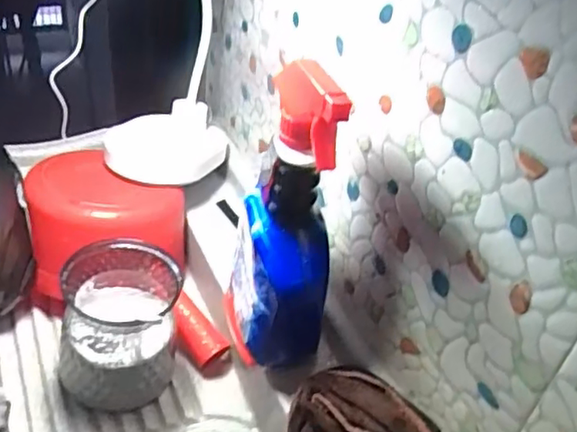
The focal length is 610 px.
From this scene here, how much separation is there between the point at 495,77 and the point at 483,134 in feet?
0.12

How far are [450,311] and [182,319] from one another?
29.0 centimetres

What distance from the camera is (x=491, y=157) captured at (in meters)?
0.36

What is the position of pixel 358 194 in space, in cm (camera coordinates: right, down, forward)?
(5.9, -1.8, 51.0)

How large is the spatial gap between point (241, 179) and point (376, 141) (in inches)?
11.53

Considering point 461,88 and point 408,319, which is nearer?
point 461,88

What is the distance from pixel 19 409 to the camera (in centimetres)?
55.3

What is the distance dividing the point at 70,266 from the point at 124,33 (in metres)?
0.66

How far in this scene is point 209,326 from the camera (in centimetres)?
63.1

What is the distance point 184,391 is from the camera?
60.8cm

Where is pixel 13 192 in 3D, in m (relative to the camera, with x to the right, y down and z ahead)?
(-0.273, -0.024, 0.608)

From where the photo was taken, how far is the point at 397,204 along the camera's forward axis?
0.46m

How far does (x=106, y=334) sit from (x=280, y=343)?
147mm

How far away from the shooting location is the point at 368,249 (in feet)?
1.70

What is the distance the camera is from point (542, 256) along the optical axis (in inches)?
13.35

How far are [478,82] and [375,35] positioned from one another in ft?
0.37

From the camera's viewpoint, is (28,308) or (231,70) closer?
(28,308)

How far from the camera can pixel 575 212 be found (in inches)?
12.34

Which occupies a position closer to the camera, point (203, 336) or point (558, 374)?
point (558, 374)

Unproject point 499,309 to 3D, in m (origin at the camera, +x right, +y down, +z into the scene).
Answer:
(0.133, 0.059, 0.384)

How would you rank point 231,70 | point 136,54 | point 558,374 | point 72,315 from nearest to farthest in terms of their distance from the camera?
1. point 558,374
2. point 72,315
3. point 231,70
4. point 136,54

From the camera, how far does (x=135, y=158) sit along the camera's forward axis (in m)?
0.69

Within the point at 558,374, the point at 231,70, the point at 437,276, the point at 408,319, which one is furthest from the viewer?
the point at 231,70
